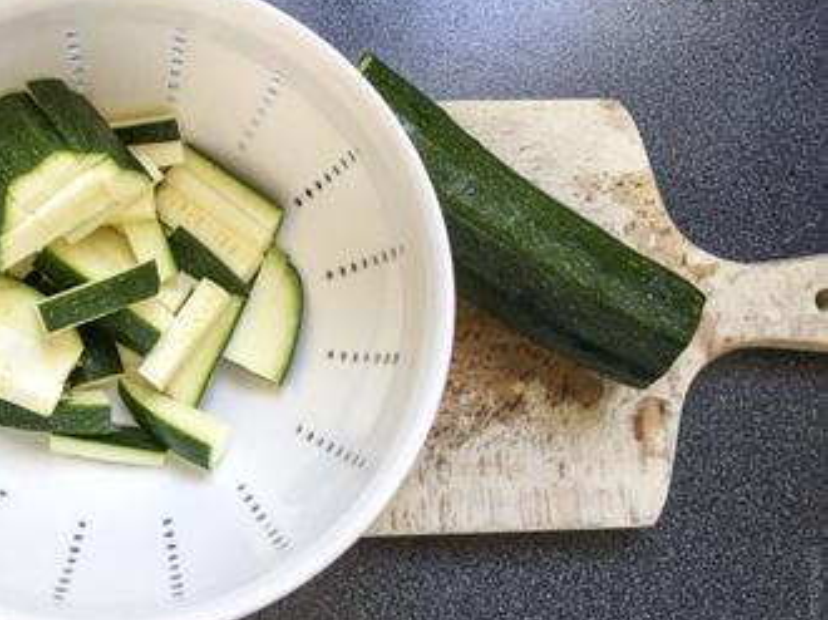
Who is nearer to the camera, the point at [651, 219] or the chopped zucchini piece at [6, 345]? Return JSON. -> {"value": "chopped zucchini piece at [6, 345]"}
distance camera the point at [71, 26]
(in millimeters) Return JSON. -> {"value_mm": 527}
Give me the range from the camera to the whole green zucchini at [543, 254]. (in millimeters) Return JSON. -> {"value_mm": 571}
